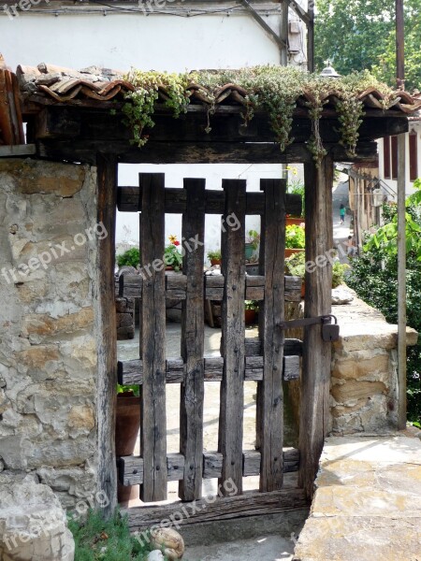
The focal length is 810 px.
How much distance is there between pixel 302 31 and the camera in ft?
40.4

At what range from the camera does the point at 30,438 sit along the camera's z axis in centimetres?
458

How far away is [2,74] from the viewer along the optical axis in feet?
13.1

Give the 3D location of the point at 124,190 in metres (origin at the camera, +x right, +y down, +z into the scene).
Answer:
(-0.50, -0.53, 4.79)

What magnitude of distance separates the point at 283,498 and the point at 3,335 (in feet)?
7.07

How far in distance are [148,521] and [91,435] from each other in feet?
2.50

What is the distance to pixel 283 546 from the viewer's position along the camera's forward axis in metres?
5.14

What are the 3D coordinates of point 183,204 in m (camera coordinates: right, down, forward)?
(-0.16, -0.46, 4.92)

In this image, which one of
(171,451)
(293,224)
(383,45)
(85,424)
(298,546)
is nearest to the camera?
(298,546)

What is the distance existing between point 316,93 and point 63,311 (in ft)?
6.05

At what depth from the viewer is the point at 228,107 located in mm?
4301

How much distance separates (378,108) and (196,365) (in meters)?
1.87

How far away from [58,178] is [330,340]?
199cm

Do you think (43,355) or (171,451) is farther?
(171,451)

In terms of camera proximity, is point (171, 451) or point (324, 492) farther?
point (171, 451)

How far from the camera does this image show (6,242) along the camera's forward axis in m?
4.40

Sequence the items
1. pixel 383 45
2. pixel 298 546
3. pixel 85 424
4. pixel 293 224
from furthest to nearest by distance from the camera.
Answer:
1. pixel 383 45
2. pixel 293 224
3. pixel 85 424
4. pixel 298 546

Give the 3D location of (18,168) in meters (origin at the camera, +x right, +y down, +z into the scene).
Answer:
(-1.04, -0.61, 4.41)

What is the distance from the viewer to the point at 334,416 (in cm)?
539

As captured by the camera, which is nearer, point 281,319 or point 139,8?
point 281,319

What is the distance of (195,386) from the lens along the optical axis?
5.06m

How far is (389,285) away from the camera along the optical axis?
895cm

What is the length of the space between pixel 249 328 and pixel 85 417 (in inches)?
234
